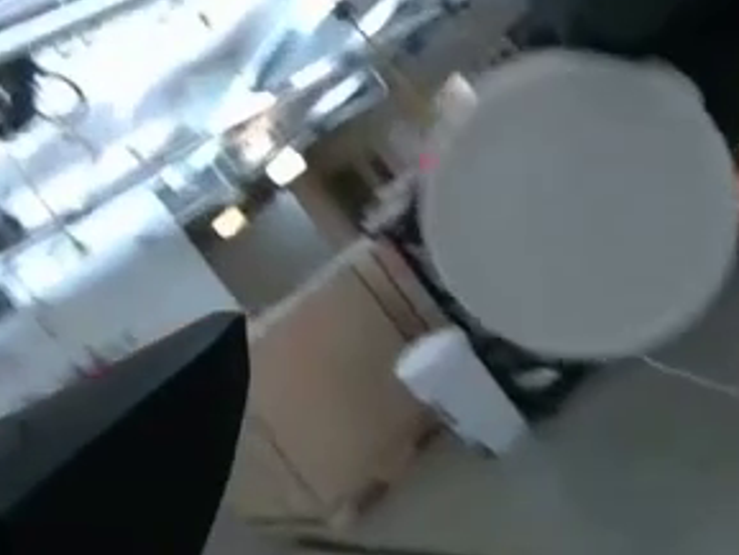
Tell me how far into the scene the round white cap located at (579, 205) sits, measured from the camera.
About 115 millimetres.
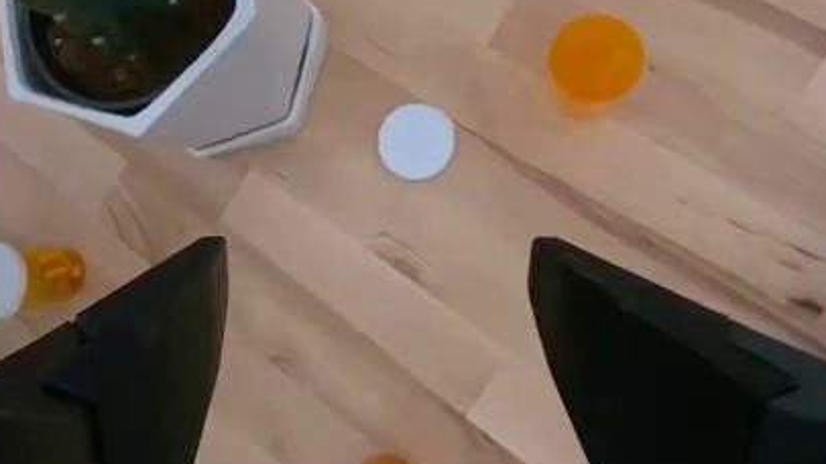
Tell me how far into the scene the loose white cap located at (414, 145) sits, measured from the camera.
About 392 millimetres.
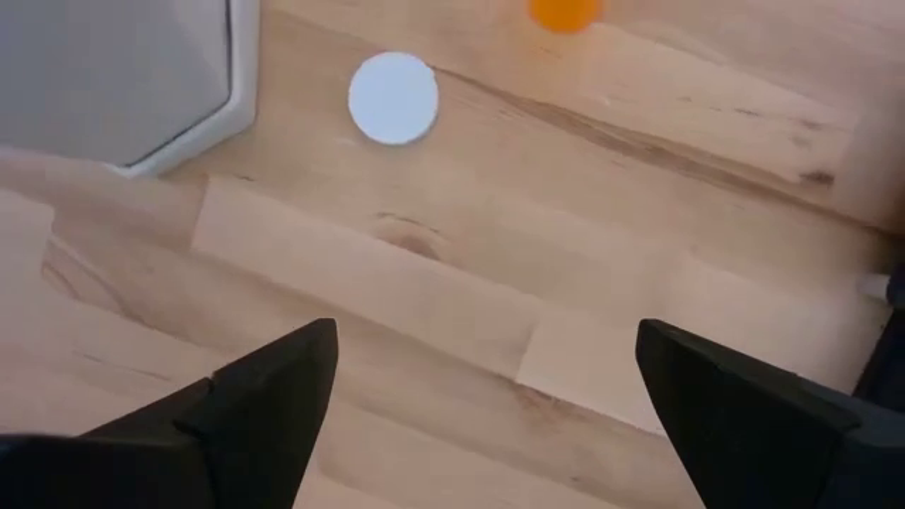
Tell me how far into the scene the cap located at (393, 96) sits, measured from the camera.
About 231 millimetres.
